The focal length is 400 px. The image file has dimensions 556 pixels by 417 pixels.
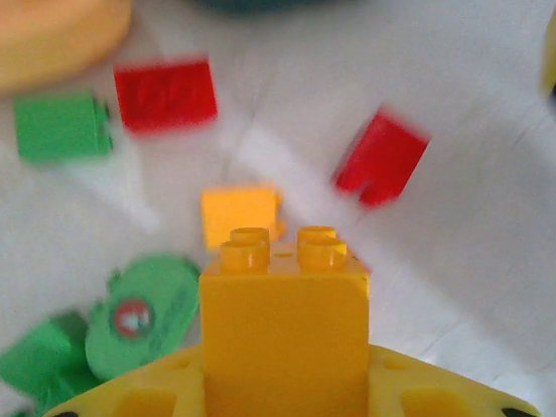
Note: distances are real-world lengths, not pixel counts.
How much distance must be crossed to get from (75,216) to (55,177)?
0.023m

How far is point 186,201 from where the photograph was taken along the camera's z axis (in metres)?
0.220

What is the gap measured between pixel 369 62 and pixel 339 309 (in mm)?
204

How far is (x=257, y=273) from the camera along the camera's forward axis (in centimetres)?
7.4

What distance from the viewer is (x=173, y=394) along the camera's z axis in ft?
0.225

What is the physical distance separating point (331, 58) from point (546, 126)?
0.474 feet

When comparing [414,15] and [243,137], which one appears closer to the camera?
[243,137]

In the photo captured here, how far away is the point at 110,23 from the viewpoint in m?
0.193

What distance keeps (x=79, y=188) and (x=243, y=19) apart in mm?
135

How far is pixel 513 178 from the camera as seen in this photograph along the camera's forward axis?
24.3 cm

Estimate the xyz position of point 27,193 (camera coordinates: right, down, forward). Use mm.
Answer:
(-134, -8, 211)

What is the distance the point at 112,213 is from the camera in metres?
0.215

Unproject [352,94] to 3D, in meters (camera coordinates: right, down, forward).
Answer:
(0.044, -0.068, 0.237)

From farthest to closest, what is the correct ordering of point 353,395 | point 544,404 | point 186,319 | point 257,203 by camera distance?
point 544,404, point 257,203, point 186,319, point 353,395

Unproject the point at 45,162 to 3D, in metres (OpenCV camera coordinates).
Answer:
(-0.125, -0.025, 0.214)

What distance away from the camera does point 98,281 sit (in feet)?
0.690

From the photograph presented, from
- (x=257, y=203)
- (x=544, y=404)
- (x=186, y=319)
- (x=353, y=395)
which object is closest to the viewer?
(x=353, y=395)

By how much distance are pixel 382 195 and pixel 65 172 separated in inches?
6.64

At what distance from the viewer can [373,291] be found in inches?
8.87

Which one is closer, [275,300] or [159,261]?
[275,300]

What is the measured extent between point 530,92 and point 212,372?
0.886 feet

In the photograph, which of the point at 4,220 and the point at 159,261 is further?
the point at 4,220

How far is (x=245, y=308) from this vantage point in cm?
7.3
